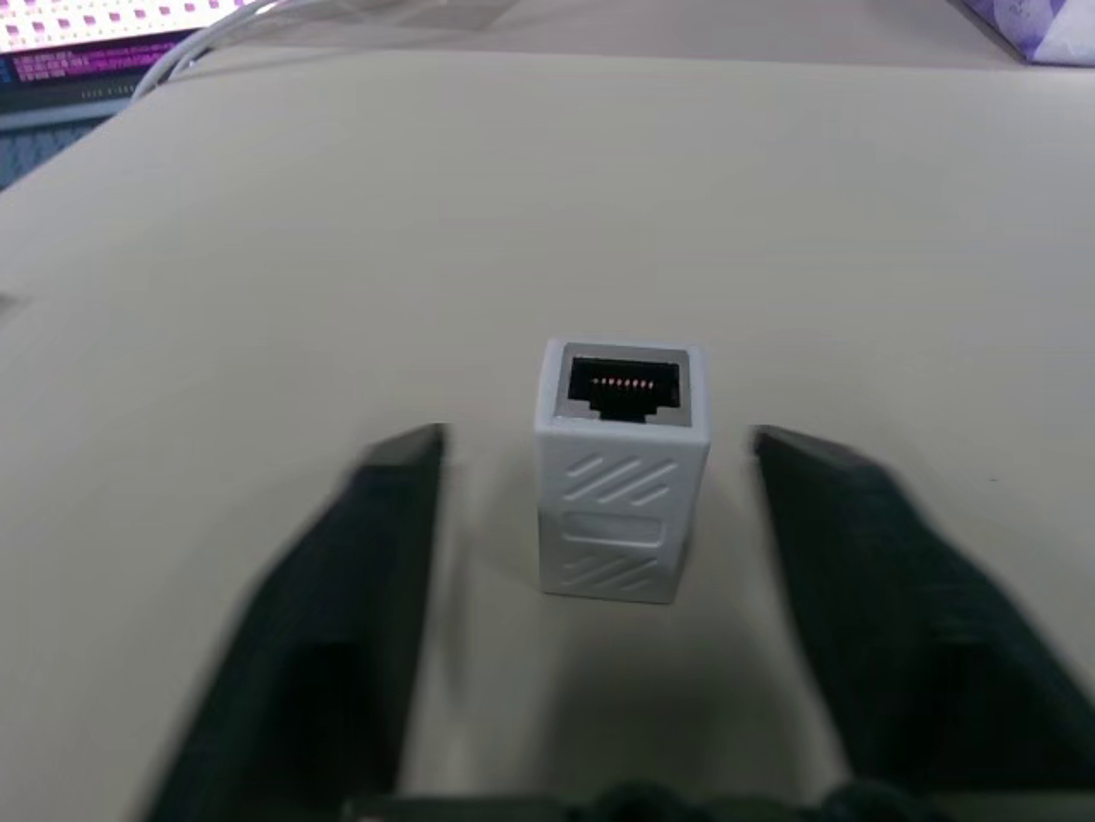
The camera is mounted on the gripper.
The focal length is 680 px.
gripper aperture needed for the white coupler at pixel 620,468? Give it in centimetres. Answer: It's about 2.1 cm across.
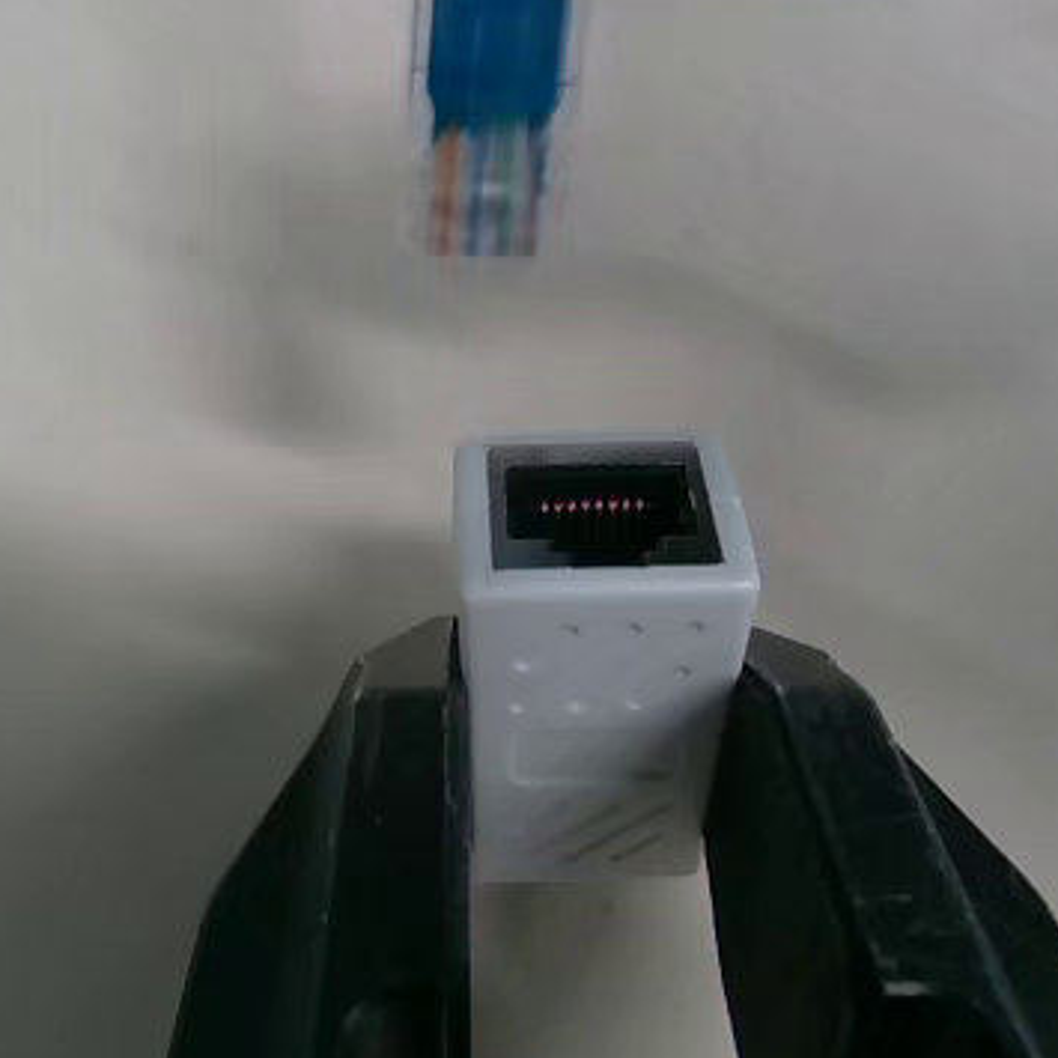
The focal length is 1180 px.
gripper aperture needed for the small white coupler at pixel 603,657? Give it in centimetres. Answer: It's about 2.0 cm across.
